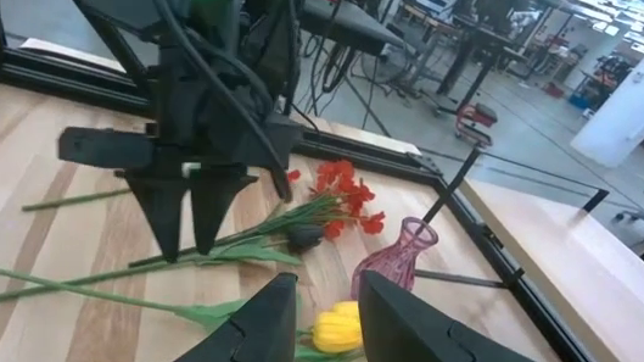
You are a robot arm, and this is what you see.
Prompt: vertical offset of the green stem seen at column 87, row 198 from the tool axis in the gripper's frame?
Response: Shift 7 cm down.

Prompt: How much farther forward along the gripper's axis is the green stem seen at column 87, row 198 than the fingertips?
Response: That'd be 29 cm.

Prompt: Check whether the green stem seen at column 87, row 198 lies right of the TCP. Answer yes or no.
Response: No.

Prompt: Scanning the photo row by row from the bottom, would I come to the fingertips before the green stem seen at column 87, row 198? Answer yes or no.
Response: Yes.

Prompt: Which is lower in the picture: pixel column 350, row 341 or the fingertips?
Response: Pixel column 350, row 341 is lower in the picture.

